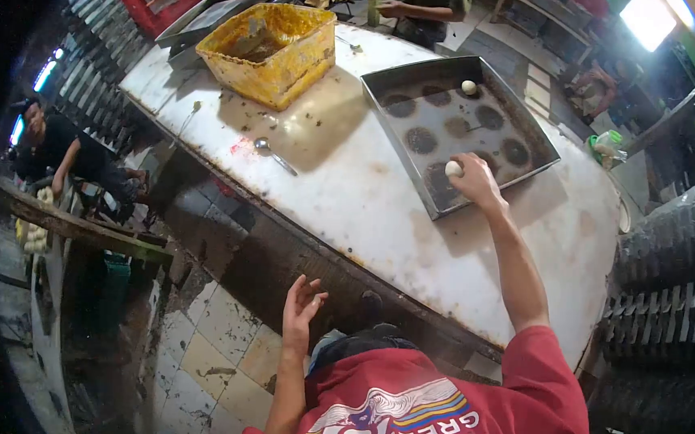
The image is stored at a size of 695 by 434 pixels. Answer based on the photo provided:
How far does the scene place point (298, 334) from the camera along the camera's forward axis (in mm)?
373

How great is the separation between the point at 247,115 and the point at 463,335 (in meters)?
0.809

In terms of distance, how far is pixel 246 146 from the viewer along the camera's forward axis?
60.6cm

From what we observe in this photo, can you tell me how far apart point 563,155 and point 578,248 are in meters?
0.296

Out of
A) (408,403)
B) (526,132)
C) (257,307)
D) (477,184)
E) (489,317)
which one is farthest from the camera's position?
(257,307)

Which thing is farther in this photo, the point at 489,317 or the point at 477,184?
the point at 489,317

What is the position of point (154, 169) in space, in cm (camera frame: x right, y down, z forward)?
(-193.2, -48.8, 189.4)

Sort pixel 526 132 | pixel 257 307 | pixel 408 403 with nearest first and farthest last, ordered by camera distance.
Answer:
pixel 408 403
pixel 526 132
pixel 257 307

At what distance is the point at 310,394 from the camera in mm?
400

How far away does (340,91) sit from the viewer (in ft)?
2.123

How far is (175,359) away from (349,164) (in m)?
1.973

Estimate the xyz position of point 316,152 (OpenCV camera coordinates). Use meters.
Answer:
(-0.076, -0.157, 0.589)

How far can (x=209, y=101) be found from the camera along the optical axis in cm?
67.3

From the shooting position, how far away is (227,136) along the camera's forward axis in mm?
623

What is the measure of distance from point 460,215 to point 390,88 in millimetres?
398

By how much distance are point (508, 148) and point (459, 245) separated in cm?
31.7

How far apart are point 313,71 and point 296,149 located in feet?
0.783

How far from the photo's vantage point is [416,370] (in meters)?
0.359

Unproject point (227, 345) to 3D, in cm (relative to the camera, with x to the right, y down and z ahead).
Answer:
(-81.7, 84.2, 135.2)

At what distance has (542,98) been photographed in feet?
5.292

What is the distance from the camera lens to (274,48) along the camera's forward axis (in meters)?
0.681

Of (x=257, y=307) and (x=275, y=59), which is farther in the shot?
(x=257, y=307)

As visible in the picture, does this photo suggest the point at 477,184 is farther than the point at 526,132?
No
